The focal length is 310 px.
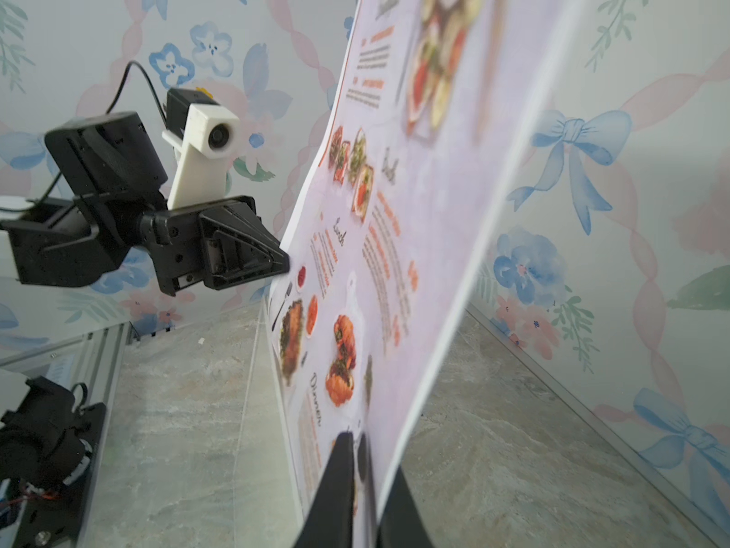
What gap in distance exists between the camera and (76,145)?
24.6 cm

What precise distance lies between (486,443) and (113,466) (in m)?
0.571

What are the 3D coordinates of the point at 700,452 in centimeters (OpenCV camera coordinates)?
(44.4, 22.0, 39.3)

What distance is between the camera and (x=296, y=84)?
62.9 cm

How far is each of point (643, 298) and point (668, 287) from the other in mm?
33

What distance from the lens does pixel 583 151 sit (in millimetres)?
426

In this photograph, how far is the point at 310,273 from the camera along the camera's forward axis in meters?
0.194

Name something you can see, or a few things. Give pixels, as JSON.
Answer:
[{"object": "sheet", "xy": [427, 213]}]

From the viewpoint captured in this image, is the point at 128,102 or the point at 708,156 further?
the point at 128,102

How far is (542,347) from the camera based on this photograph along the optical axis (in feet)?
1.904

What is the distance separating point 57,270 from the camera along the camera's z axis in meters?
0.288

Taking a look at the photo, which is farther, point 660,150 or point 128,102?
point 128,102

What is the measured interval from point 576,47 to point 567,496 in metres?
0.567

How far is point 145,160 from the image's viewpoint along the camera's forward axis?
0.894 ft

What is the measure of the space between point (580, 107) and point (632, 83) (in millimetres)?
61

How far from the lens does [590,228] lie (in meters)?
0.445

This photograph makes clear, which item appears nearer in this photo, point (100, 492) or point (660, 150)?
point (660, 150)

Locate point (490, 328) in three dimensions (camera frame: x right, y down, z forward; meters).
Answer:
(0.277, 0.113, 0.670)
